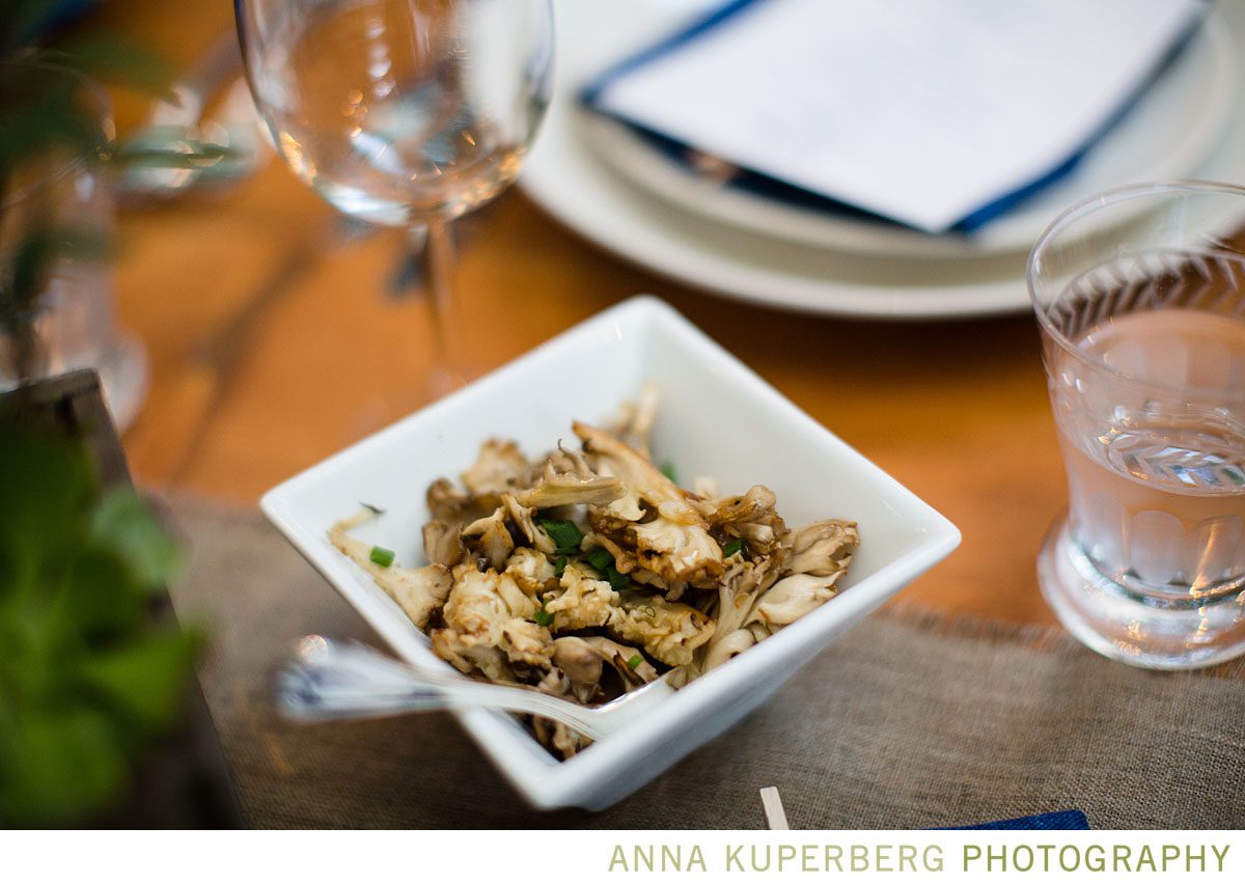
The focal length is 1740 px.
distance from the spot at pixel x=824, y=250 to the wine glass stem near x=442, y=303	5.1 inches
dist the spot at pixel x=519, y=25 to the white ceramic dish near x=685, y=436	5.2 inches
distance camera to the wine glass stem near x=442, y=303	22.8 inches
